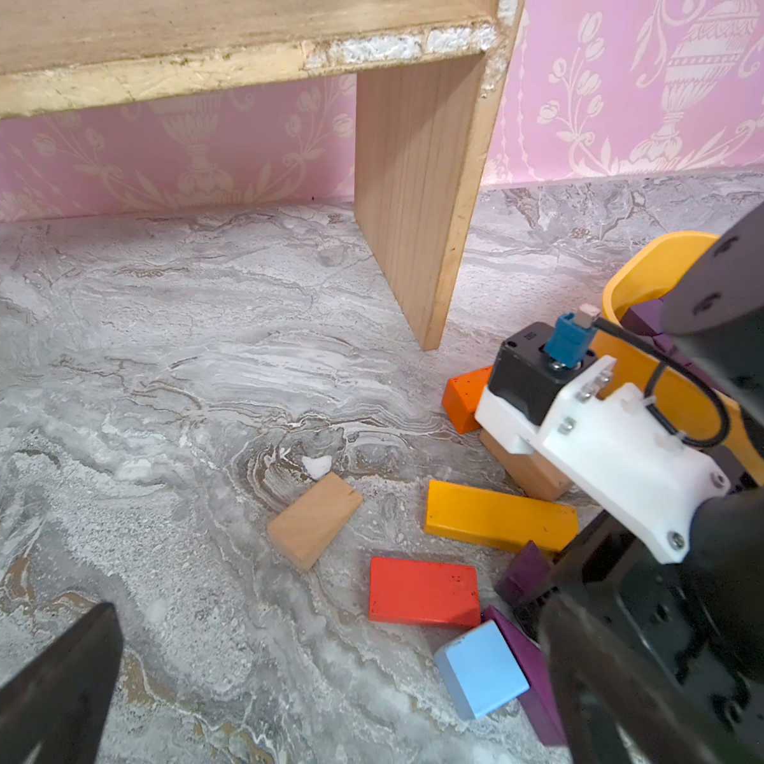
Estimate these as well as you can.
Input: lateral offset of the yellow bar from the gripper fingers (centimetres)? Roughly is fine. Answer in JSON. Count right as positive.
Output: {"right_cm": 9}
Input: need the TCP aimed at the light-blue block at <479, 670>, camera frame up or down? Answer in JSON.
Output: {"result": "down"}
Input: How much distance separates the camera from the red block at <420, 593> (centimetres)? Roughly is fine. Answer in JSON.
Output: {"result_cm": 24}
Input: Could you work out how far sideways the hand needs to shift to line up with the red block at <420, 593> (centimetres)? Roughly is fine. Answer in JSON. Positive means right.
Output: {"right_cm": 5}
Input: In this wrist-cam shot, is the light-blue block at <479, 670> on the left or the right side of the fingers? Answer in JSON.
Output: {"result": "right"}
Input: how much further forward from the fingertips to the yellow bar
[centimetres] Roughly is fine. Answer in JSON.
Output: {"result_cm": 14}
